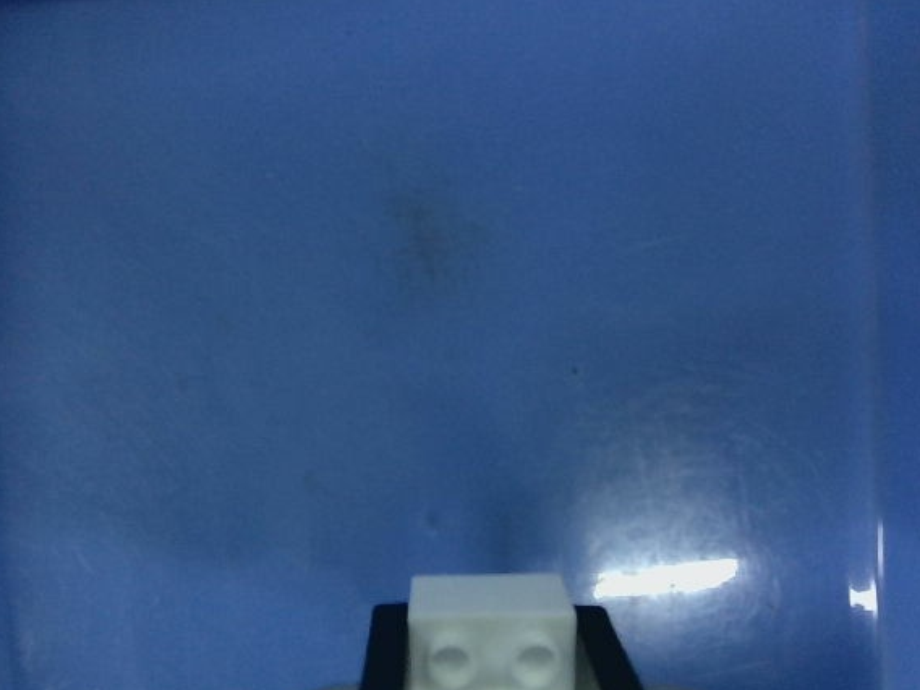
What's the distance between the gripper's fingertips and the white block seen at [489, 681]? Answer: About 0.6 in
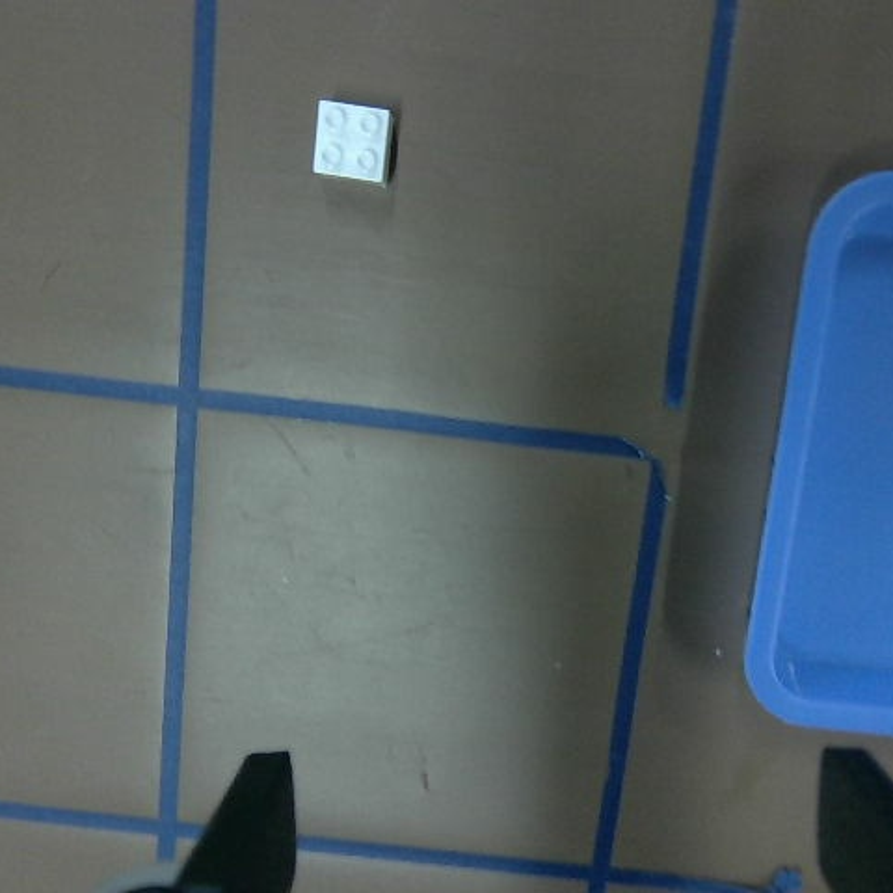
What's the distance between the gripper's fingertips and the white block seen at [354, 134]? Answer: About 12.7 in
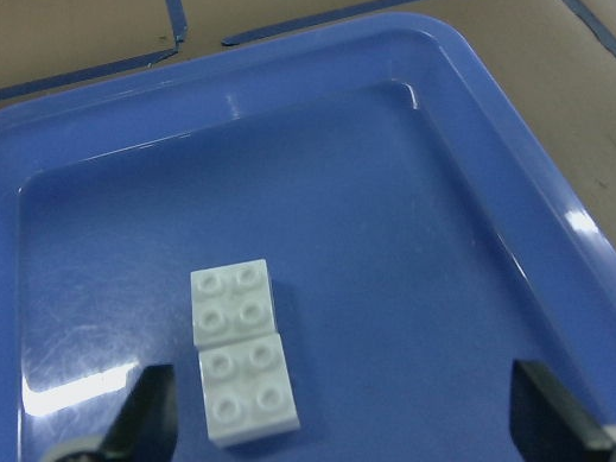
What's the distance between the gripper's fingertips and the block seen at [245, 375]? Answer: About 2.3 in
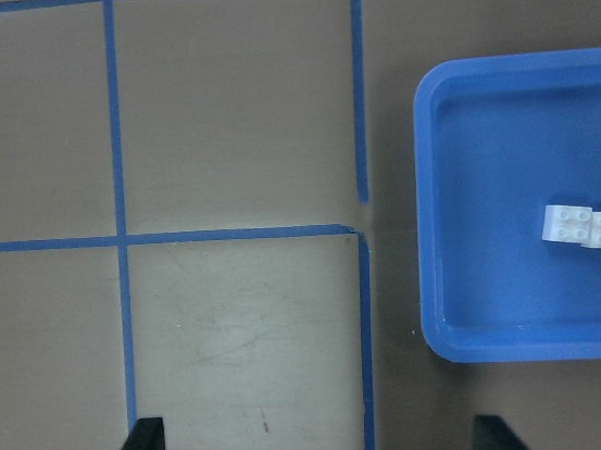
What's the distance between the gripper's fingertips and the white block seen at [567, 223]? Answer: About 14.9 in
